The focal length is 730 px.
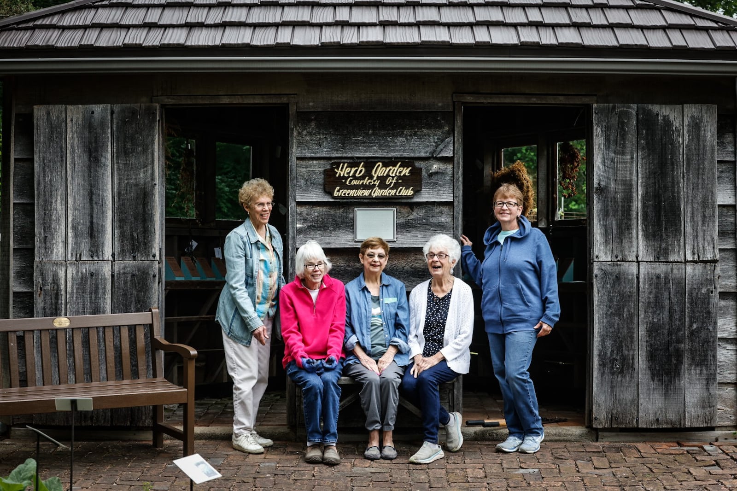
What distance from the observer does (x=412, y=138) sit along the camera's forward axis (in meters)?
5.39

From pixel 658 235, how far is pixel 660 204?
23 cm

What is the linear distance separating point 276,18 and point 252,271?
1.85m

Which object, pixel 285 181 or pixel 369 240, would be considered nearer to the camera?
pixel 369 240

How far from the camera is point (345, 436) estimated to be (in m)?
5.39

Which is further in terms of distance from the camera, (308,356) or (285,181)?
(285,181)

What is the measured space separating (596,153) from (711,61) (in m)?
0.97

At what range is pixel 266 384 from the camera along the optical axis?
17.3 feet

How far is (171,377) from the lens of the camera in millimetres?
6926

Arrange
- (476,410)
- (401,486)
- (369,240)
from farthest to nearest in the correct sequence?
1. (476,410)
2. (369,240)
3. (401,486)

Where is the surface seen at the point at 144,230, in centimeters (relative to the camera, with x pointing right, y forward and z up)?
(-164, 535, 11)

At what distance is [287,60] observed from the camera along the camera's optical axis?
5.00 meters

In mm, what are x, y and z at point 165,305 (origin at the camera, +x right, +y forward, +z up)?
(-1974, 7102, -585)

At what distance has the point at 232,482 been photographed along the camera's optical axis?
4.42 metres

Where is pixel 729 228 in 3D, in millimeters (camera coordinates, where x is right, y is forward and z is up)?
(2688, 5430, 129)

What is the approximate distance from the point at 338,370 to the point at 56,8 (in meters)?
3.44

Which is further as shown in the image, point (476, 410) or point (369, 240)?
point (476, 410)

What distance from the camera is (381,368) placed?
5.04 meters

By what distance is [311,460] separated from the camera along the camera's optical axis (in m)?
4.83

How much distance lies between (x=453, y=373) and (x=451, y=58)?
2181 millimetres

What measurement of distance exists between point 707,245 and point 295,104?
3.19 metres

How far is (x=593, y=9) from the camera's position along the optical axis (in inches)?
214

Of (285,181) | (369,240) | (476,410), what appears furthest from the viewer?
(285,181)
